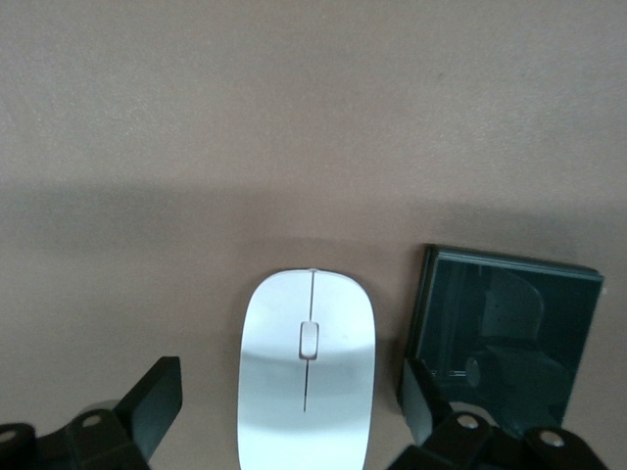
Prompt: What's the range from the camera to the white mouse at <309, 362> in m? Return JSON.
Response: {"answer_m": 0.152}

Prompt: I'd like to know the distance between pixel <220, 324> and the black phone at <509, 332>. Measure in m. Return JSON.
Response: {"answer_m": 0.126}

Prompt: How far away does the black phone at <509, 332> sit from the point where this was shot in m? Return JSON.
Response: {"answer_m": 0.157}

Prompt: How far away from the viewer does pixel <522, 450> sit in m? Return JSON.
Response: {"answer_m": 0.101}

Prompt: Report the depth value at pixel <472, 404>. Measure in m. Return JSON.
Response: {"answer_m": 0.162}

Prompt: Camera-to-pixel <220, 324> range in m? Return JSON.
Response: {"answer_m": 0.175}

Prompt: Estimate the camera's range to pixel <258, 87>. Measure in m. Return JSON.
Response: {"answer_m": 0.157}

